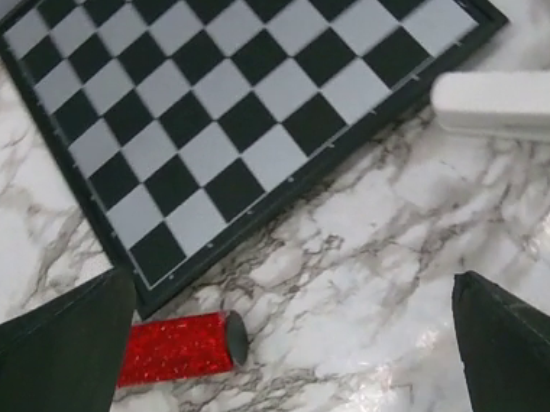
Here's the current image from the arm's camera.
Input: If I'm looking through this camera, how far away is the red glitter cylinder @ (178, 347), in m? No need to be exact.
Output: 0.36 meters
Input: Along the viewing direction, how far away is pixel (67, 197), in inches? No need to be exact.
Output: 19 inches
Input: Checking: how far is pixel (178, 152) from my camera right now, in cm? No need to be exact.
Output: 42 centimeters
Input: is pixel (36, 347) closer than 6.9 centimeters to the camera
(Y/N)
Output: N
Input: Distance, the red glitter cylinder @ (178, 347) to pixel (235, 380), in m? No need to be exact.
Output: 0.05 meters
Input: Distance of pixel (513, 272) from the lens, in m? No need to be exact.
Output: 0.34 meters
